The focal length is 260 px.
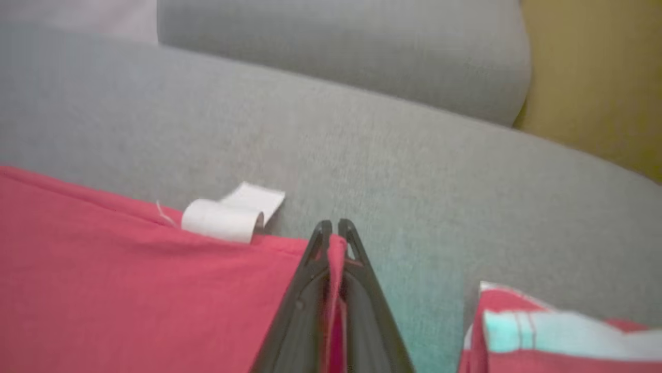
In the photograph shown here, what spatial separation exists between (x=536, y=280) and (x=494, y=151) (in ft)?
0.297

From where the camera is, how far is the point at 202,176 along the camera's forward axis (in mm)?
132

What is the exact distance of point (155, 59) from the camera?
0.580 ft

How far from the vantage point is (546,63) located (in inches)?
13.42

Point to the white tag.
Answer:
(223, 219)

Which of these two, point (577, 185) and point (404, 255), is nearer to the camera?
point (404, 255)

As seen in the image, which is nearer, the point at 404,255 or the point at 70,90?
the point at 404,255

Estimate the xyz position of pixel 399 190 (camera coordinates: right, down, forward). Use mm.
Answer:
(39, -10, 145)

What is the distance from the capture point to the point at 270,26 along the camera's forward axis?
319 millimetres

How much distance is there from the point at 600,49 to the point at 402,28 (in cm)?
22.8

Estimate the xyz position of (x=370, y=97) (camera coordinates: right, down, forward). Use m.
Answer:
(0.029, -0.081, 0.186)

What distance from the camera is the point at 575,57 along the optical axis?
0.991 feet

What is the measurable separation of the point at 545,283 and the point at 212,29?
1.429 ft

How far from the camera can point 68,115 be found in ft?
0.463

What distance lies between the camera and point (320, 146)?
15.3cm

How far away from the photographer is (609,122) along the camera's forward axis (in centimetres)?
27.8

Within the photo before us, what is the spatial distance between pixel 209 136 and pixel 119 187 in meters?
0.052

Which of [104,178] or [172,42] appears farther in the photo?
[172,42]
